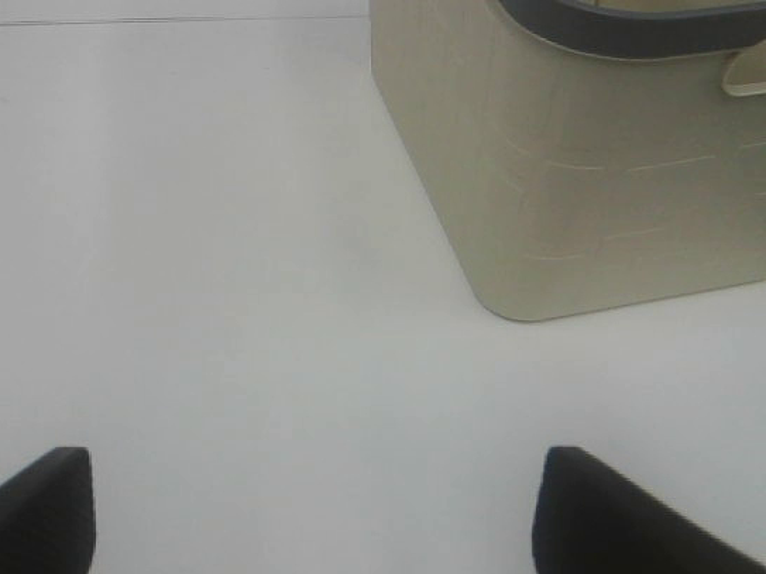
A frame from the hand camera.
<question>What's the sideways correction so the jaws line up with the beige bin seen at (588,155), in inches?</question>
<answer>right: 5</answer>
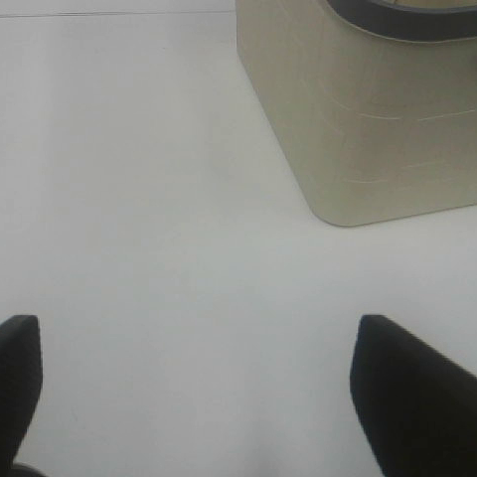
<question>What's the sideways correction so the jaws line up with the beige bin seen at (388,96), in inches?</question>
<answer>right: 5</answer>
